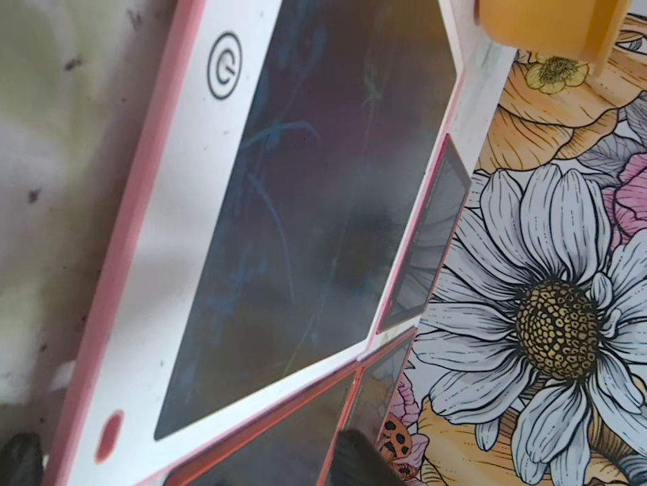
- How far is point column 97, row 75 located from point column 340, row 302?
(A) 18.8 cm
(B) 127.1 cm
(C) 67.2 cm
(D) 35.5 cm
- A
- How far is point column 611, row 200 located from point column 308, row 469?
(A) 49.0 cm
(B) 94.5 cm
(C) 25.4 cm
- A
- How far is point column 288, row 98 located from point column 44, row 351?
(A) 4.4 cm
(B) 8.1 cm
(C) 27.9 cm
(D) 15.0 cm
- B
- Find the depth of point column 94, row 197.
(A) 3.8 cm
(B) 8.1 cm
(C) 17.6 cm
- B
- Along the viewing direction, how far away is point column 288, row 98?
(A) 25.6 cm
(B) 12.0 cm
- B
- Find the depth of point column 340, row 302.
(A) 49.1 cm
(B) 24.7 cm
- B
- Find the distance between point column 44, row 351 and the camera.
(A) 14.5 cm
(B) 43.6 cm
(C) 8.3 cm
(D) 25.1 cm
- C
